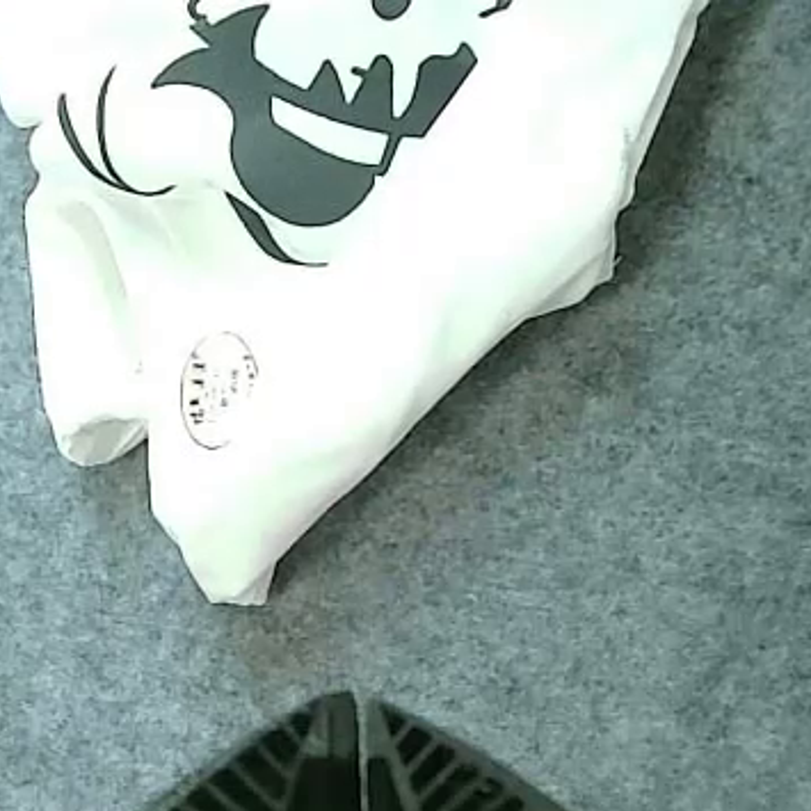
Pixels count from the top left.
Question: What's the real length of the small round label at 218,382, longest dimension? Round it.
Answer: 1 inch

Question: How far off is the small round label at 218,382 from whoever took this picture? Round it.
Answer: 9 inches

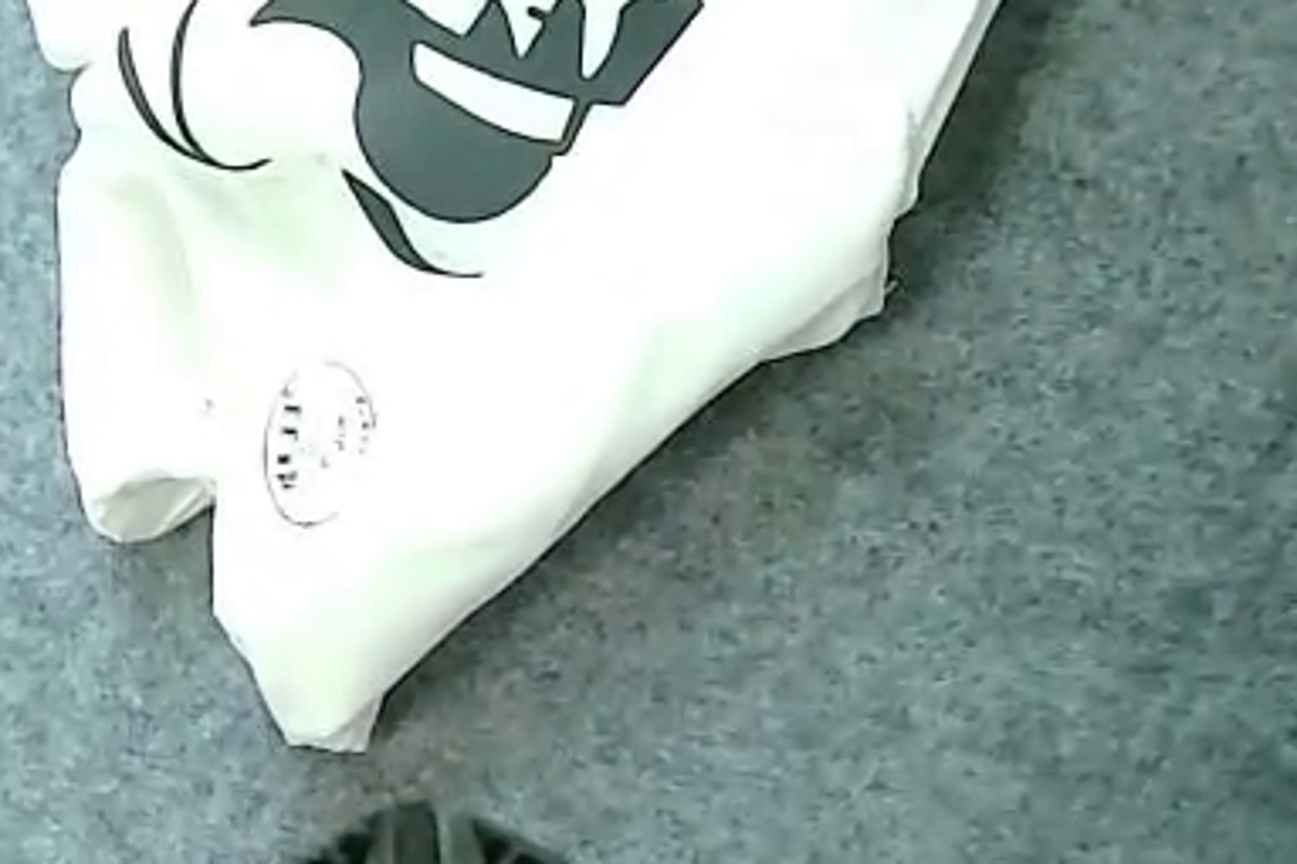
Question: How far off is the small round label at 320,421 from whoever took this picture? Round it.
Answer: 9 inches

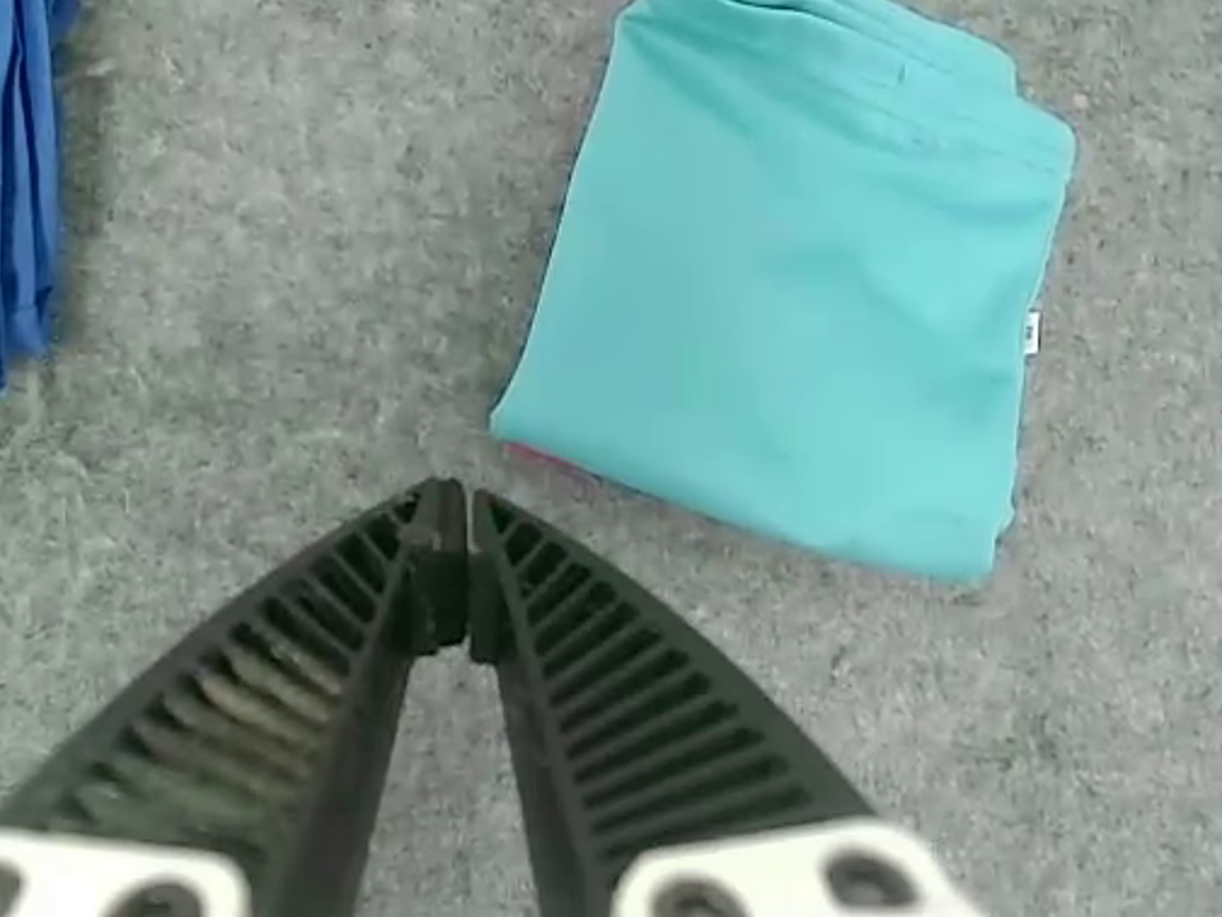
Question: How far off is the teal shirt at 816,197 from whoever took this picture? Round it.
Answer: 12 inches

